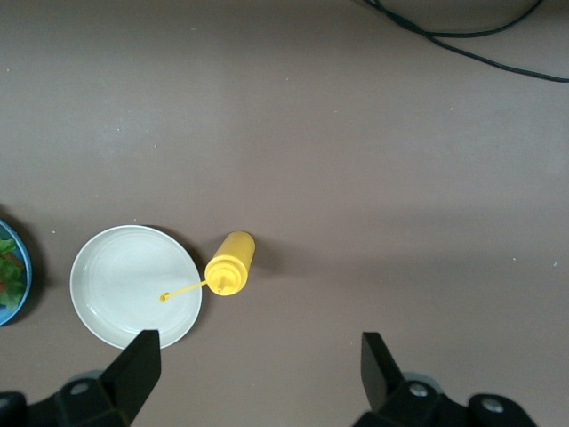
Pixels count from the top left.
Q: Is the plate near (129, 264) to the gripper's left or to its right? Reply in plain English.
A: For alignment with the plate near (129, 264), the direction of travel is left.
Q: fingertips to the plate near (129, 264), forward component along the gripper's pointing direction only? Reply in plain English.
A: Projected onto the approach axis, the distance from the fingertips to the plate near (129, 264) comes to 35.6 centimetres.
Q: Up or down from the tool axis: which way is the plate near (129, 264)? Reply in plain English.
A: For pointing at the plate near (129, 264), the required vertical shift in the gripper frame is down.
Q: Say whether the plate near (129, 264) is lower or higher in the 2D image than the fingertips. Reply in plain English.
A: In the 2D image, the plate near (129, 264) appears higher than the fingertips.
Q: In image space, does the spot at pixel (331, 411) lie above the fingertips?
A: No.
